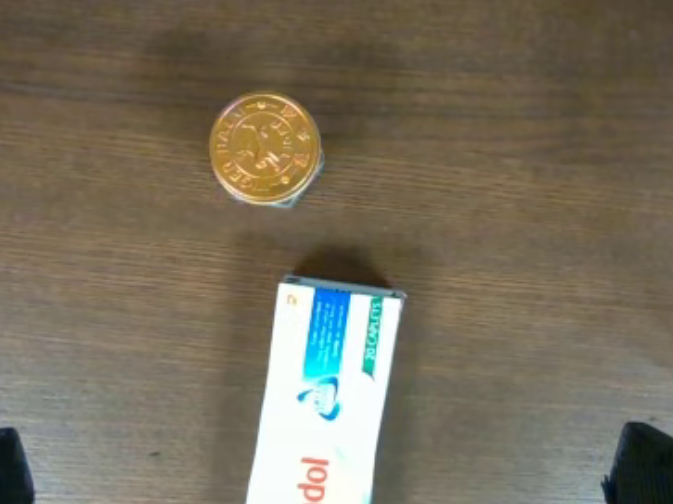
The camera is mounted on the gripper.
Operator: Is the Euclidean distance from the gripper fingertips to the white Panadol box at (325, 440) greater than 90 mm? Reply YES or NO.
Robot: YES
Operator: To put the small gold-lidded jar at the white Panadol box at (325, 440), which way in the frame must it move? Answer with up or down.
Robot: Down
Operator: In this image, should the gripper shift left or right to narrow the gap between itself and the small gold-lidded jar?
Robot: Left
